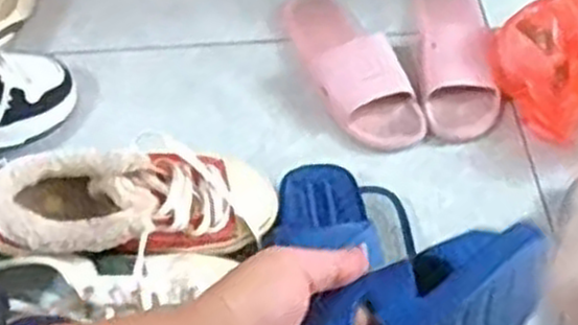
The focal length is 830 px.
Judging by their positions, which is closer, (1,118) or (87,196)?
(87,196)

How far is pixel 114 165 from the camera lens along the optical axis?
64.4 centimetres

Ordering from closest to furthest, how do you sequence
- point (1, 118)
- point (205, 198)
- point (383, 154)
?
point (205, 198)
point (1, 118)
point (383, 154)

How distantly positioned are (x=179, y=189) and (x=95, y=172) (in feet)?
0.215

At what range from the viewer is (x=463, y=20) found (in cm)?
93.9

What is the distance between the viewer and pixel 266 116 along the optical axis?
3.050 feet

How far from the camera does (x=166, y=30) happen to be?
38.70 inches

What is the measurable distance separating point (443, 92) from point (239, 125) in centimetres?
23.2

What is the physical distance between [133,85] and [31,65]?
0.359 ft

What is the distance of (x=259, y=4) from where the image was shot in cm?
101.7

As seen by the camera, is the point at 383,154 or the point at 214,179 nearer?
the point at 214,179

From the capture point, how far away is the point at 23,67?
34.55 inches

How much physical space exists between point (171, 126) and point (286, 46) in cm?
17.5

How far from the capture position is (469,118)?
919mm

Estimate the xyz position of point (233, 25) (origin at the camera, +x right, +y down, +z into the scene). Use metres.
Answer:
(-0.066, -0.164, 0.993)

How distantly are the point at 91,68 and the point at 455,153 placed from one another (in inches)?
16.49

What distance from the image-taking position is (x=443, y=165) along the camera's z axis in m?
0.913

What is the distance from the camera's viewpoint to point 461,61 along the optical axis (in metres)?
0.917

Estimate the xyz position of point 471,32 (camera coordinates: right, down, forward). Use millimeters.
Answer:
(207, -147, 925)

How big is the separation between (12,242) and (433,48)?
0.514m

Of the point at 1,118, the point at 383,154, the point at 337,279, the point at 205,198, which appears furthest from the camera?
the point at 383,154

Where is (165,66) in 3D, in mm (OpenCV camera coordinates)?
(-141, -110, 954)

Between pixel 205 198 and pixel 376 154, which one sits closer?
pixel 205 198
